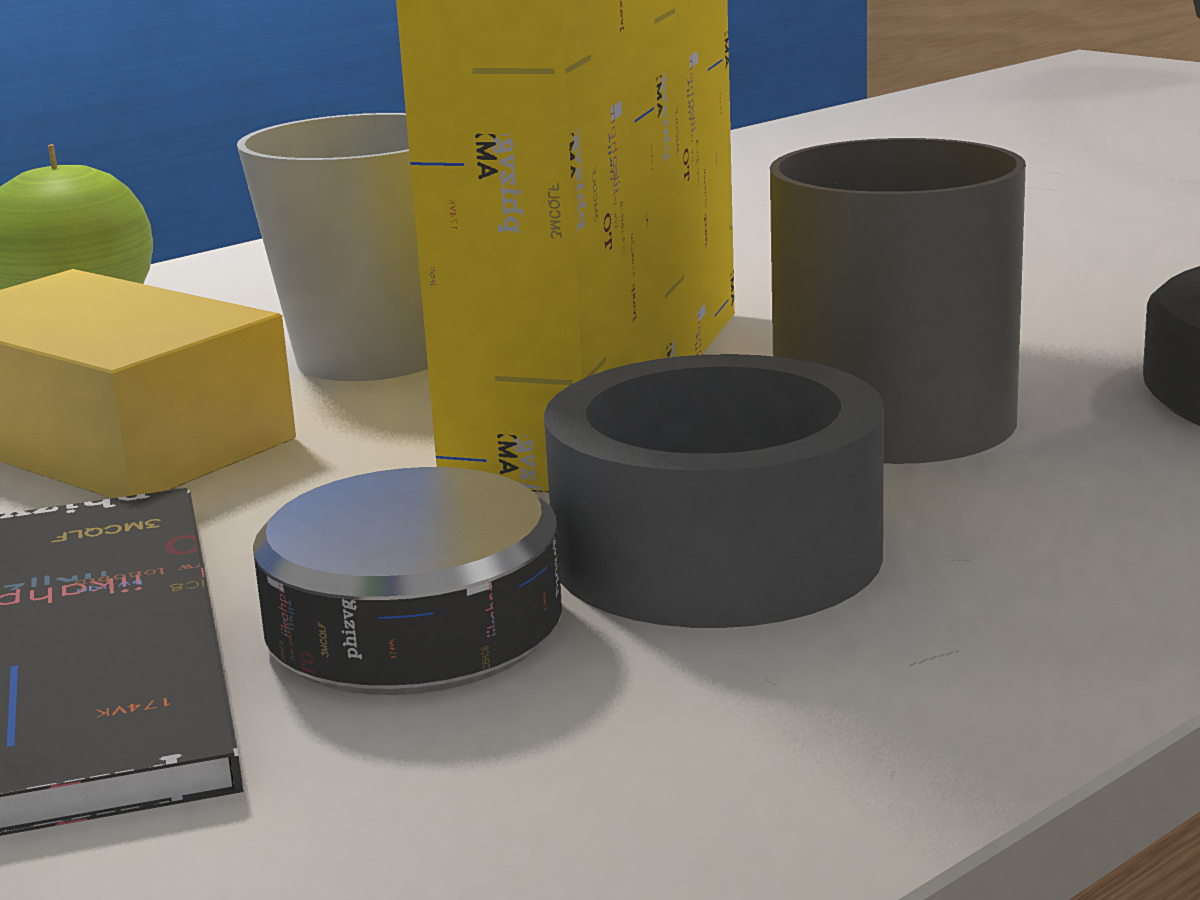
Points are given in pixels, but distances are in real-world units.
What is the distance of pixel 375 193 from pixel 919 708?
329mm

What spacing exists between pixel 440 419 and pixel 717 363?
0.325 ft

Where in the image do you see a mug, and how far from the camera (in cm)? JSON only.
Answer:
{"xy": [906, 282], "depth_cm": 61.0}

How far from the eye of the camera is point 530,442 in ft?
2.031

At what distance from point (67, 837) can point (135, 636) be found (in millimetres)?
83

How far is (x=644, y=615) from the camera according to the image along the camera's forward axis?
0.529m

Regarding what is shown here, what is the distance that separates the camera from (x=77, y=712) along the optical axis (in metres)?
0.473

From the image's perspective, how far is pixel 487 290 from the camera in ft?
1.981

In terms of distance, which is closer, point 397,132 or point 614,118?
point 614,118

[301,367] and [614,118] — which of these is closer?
[614,118]

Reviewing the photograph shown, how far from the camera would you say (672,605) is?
52.5cm

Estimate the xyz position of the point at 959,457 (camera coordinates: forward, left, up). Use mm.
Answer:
(636, -123, -3)

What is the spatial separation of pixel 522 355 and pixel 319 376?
166 mm

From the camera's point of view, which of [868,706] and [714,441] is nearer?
[868,706]

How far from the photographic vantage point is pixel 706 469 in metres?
0.508

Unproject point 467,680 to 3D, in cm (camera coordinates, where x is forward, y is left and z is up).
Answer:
(49.7, 3.5, -6.2)

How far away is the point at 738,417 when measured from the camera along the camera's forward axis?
594 mm

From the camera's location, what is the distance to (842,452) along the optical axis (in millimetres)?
520
